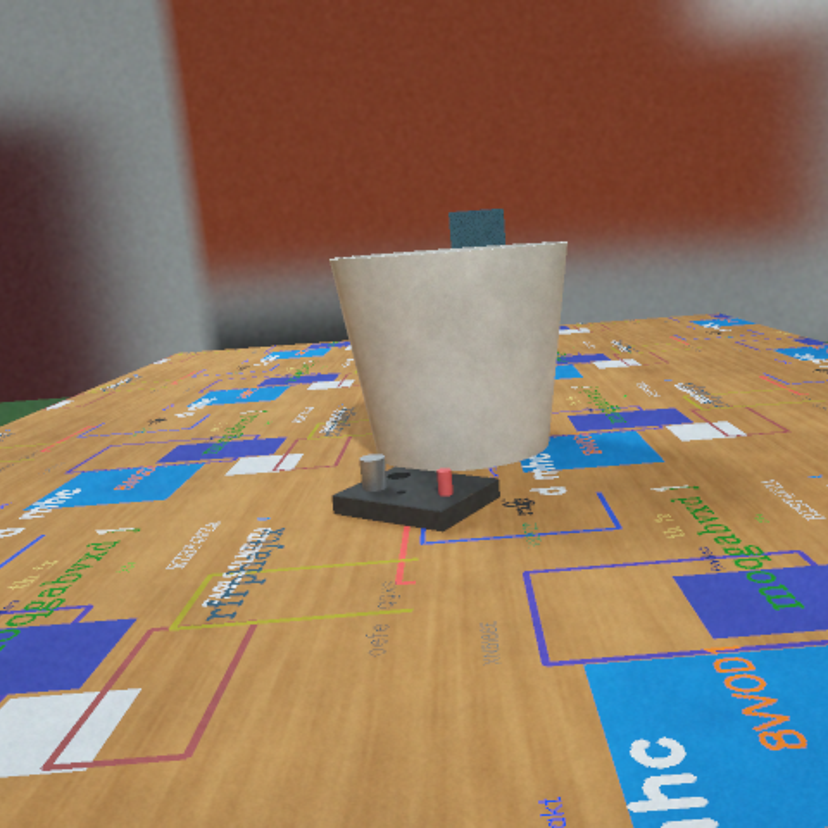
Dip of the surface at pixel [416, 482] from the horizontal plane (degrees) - 2°
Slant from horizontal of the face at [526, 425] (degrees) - 82°
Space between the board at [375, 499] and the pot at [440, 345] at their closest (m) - 0.023 m
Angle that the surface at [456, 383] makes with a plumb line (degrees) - 8°
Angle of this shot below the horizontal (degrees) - 12°
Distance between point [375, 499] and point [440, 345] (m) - 0.091 m
